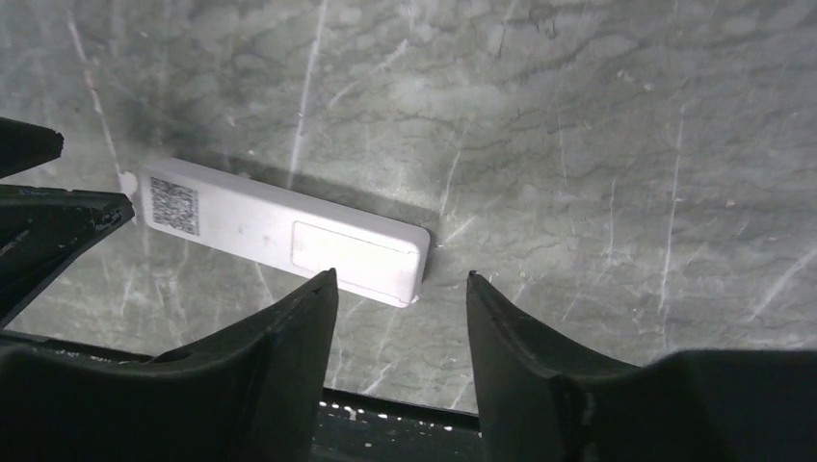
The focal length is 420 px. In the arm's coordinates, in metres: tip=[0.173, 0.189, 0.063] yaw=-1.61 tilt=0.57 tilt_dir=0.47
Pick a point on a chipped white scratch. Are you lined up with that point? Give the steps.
Chipped white scratch: pixel (293, 156)
Spot straight below the gripper: (439, 227)
Error right in the image ≈ -0.073 m
Error up in the image ≈ 0.029 m
Image right, in the arm's axes = (cos(yaw), sin(yaw)) = (cos(-1.61), sin(-1.61)) = (-0.039, -0.999)
Image up, in the arm's axes = (-sin(yaw), cos(yaw)) = (0.999, -0.039)
Move = error right · image right + error up · image up = -0.073 · (-0.039, -0.999) + 0.029 · (0.999, -0.039) = (0.032, 0.072) m
Target = tip + move = (0.173, 0.189) + (0.032, 0.072) = (0.205, 0.261) m
Length of the move = √(0.032² + 0.072²) = 0.079 m
Lined up (within 0.02 m)? 0.079 ≥ 0.02, so no
